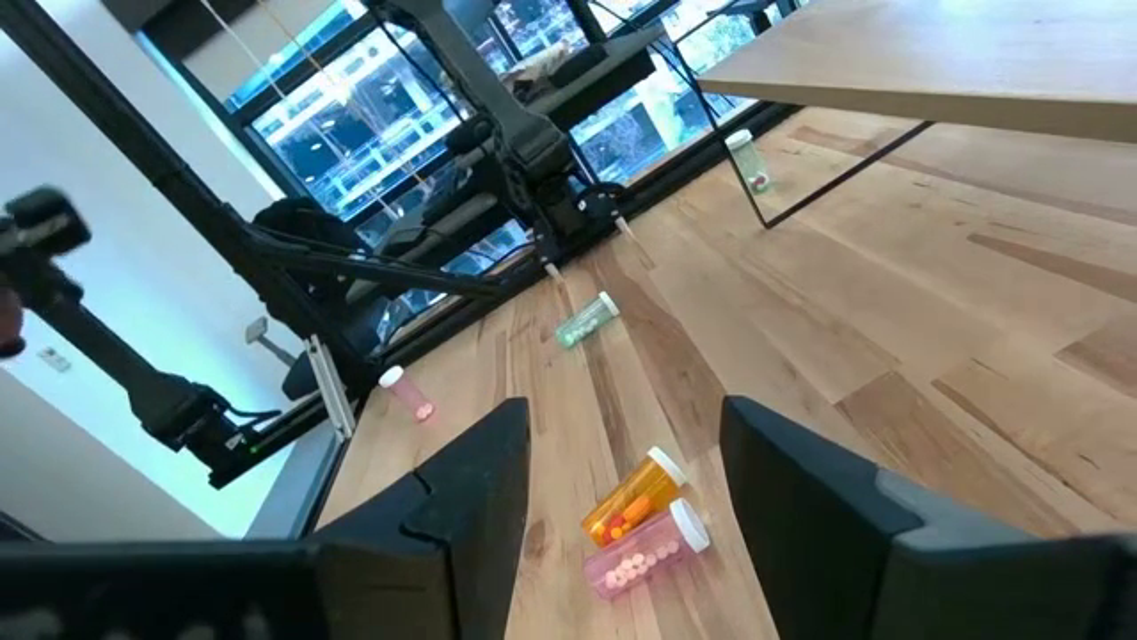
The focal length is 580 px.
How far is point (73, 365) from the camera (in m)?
2.54
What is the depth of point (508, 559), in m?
0.08
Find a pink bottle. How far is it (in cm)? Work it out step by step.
Location: (668, 539)
Endpoints: (631, 532), (658, 571)
Apparent size = √((658 - 631)² + (571 - 532)²) = 47 px
Real size ≈ 2.4 cm
Depth = focal length × real size / apparent size = 580 × 2.4 / 47 = 29.6 cm
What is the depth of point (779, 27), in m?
0.44
